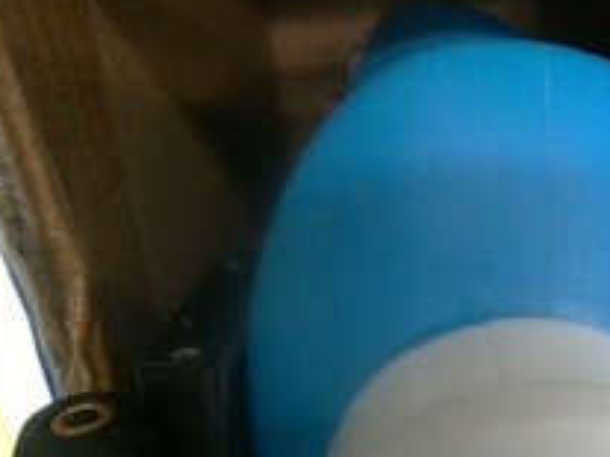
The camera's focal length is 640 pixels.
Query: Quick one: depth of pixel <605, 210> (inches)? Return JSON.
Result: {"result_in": 2.4}
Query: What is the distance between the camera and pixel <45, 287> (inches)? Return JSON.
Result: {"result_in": 3.1}
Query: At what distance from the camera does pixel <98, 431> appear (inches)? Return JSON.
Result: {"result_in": 2.6}
